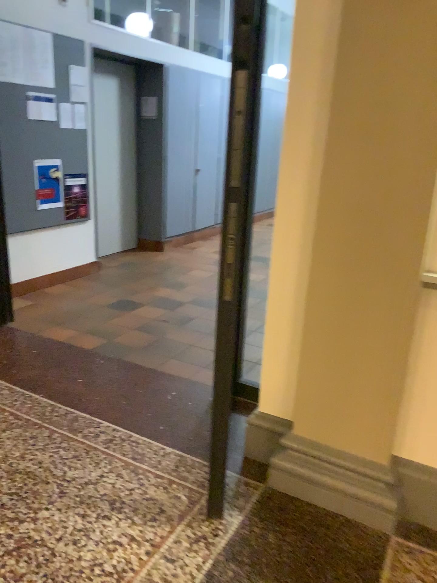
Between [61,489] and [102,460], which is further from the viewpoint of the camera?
[102,460]

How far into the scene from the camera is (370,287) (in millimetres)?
1742

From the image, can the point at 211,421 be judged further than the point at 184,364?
No

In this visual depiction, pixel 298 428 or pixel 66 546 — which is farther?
pixel 298 428

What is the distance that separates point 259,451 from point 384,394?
61 cm

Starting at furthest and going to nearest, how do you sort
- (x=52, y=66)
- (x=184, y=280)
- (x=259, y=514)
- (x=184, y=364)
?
(x=184, y=280)
(x=52, y=66)
(x=184, y=364)
(x=259, y=514)

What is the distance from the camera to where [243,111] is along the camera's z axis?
1.65 m

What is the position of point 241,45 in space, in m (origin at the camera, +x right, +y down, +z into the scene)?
(0.07, -0.70, 1.42)

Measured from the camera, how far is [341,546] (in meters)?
1.75

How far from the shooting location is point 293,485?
200 centimetres

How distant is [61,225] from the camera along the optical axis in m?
4.59

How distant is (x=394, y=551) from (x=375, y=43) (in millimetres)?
1743

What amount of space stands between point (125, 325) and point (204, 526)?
2.03 meters

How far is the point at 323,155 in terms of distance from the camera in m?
1.72

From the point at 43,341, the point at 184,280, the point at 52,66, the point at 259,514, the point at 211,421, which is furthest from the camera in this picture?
the point at 184,280

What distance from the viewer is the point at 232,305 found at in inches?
99.9

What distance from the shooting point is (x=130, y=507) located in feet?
6.16

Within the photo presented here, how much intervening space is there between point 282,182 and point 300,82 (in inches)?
14.3

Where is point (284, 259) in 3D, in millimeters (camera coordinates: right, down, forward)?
(271, -103, 1958)

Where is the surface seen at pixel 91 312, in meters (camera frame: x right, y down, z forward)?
(-1.01, 0.22, 3.88)

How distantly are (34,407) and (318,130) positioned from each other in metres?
1.94

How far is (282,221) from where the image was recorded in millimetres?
1923

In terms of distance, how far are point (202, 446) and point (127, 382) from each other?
2.42ft
